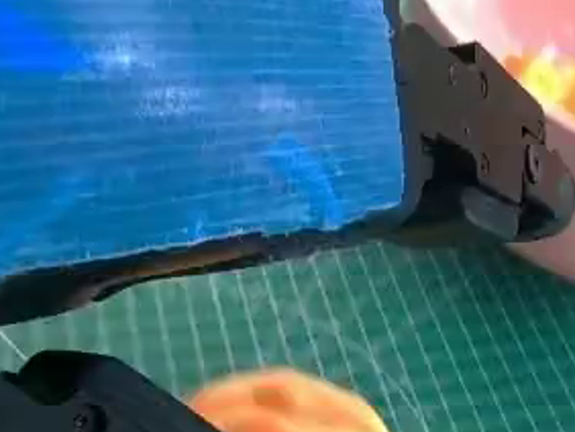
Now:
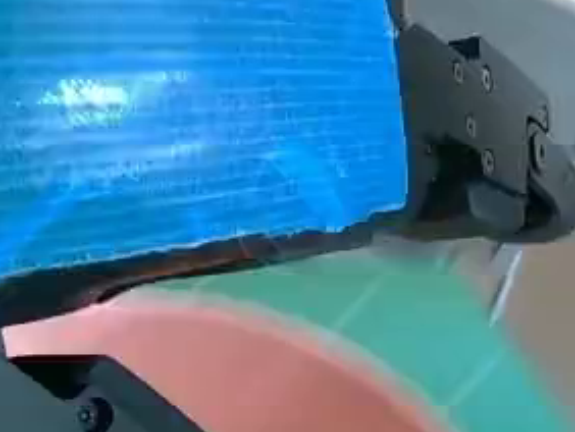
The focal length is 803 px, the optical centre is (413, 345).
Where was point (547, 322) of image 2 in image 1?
out of view
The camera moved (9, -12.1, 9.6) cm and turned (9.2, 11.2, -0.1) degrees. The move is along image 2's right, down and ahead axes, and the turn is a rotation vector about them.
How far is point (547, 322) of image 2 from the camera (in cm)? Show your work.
Same point in image 1: out of view, so can't triangulate
Depth: about 193.3 cm
